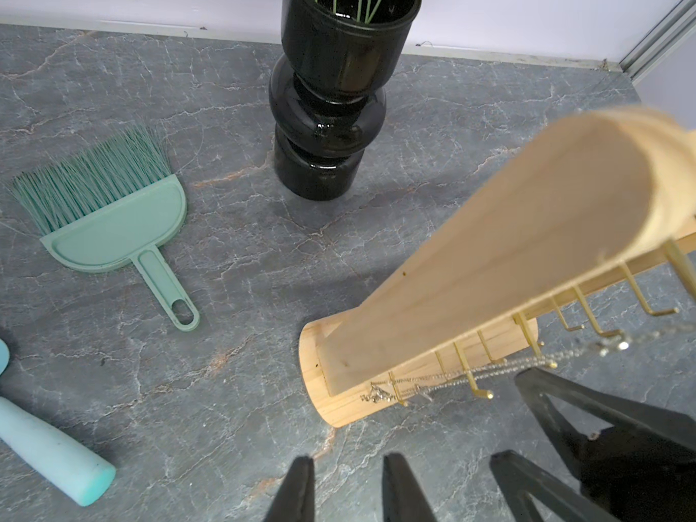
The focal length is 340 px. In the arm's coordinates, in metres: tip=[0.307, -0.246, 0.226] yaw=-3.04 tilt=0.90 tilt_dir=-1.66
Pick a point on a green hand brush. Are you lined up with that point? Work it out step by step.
Green hand brush: at (107, 212)
Where the gripper would land if it went straight down: (281, 449)
Error right in the picture ≈ -0.169 m
Error up in the picture ≈ 0.183 m
Picture right, in the arm's axes = (cos(yaw), sin(yaw)) = (cos(-3.04), sin(-3.04)) = (-0.995, -0.101)
Picture up, in the arm's axes = (-sin(yaw), cos(yaw)) = (0.101, -0.995)
Move = error right × picture right + error up × picture up = -0.169 × (-0.995, -0.101) + 0.183 × (0.101, -0.995) = (0.187, -0.165) m
Goal = tip + move = (0.307, -0.246) + (0.187, -0.165) = (0.494, -0.411) m
Distance to move = √(0.187² + (-0.165)²) = 0.249 m
Lined up (within 0.02 m)? 0.249 ≥ 0.02, so no
